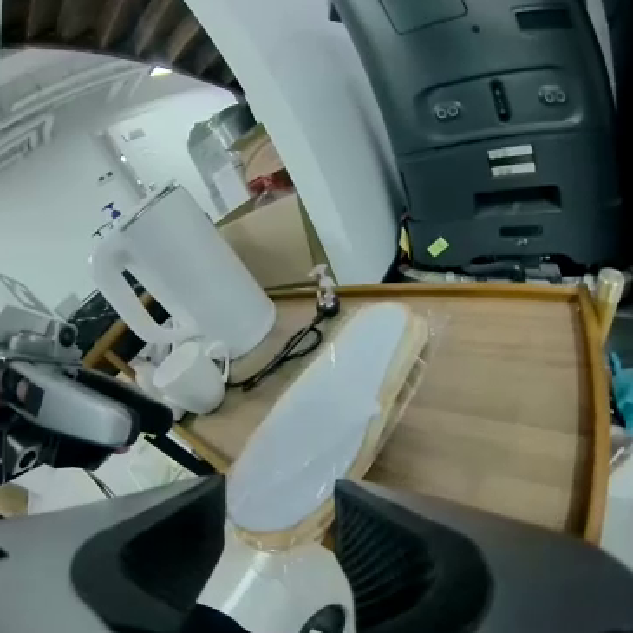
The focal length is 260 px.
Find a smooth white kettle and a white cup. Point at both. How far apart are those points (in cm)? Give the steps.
Smooth white kettle: pixel (167, 241), depth ≈ 29.9 cm
White cup: pixel (186, 380), depth ≈ 31.4 cm
Gap across the image ≈ 17.5 cm
Depth gap = 31.4 - 29.9 = 1.5 cm
Straight-line distance = √(gap across the image² + depth gap²) = √(17.5² + 1.5²) = 17.6 cm
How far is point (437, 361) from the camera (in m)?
0.23
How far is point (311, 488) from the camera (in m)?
0.17
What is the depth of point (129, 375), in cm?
48.8
